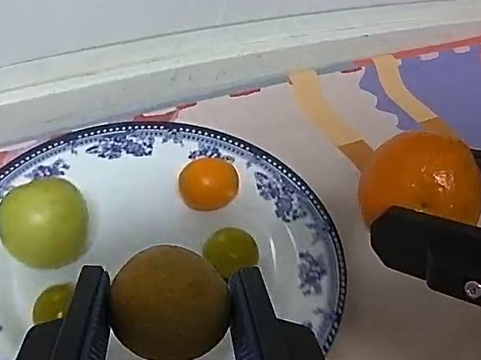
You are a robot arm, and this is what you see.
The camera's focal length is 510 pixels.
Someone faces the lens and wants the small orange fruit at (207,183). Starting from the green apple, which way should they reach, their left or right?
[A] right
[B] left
[B] left

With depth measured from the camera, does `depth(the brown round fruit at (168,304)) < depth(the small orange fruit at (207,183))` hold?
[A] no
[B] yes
[B] yes

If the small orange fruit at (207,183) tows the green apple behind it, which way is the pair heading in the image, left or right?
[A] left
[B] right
[B] right

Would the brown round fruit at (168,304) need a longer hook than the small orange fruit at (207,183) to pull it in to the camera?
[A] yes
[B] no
[B] no

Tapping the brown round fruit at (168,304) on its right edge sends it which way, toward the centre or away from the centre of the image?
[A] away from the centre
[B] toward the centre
[A] away from the centre

